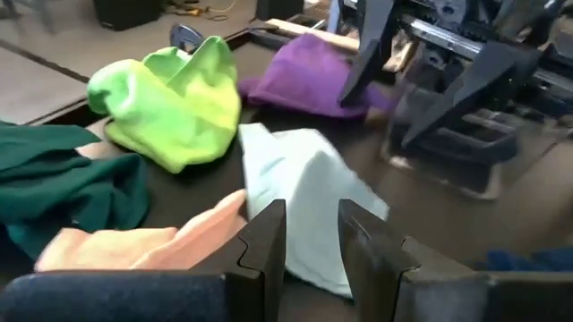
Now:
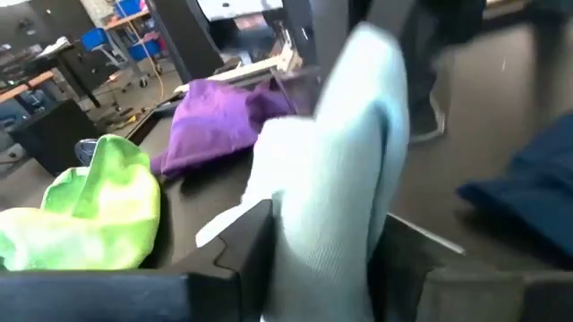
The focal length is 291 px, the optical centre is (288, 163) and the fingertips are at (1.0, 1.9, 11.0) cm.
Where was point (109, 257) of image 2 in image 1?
[193, 142]
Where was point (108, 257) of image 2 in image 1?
[193, 142]
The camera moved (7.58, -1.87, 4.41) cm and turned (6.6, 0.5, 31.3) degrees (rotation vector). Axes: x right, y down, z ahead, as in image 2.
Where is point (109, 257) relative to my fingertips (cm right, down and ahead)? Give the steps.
Match in image 1: (193, 142)
Lens distortion: small
With the camera's turn undone = (193, 142) rotated by (-6.6, -0.5, -31.3) degrees = (201, 228)
Shift in x = 201 - 109 = 92 px
Pixels from centre = 201 - 288 = -87 px
Depth = (focal length · move right - pixels from centre · move ahead) / shift = (291 · 7.58 - (-87) · 4.41) / 92 = (2205.78 - (-383.67)) / 92 = 2589.45 / 92 = 28.1 cm
Right of the camera ≈ -17.5 cm
Down from the camera ≈ 9.2 cm
Offset = (right, down, depth) - fingertips = (-17.5, 9.2, 28.1) - (1.0, 1.9, 11.0) = (-18.5, 7.3, 17.1) cm
Would closing now pinch that exact spot? no
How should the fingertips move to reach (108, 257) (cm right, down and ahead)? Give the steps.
Match in image 1: (193, 142)
Lens distortion: small
With the camera's turn undone = (193, 142) rotated by (-6.6, -0.5, -31.3) degrees = (201, 228)
Shift in x = 201 - 108 = 93 px
Pixels from centre = 201 - 288 = -87 px
Depth = (focal length · move right - pixels from centre · move ahead) / shift = (291 · 7.58 - (-87) · 4.41) / 93 = (2205.78 - (-383.67)) / 93 = 2589.45 / 93 = 27.8 cm
Right of the camera ≈ -17.4 cm
Down from the camera ≈ 9.1 cm
Offset = (right, down, depth) - fingertips = (-17.4, 9.1, 27.8) - (1.0, 1.9, 11.0) = (-18.4, 7.2, 16.8) cm
Would closing now pinch that exact spot? no
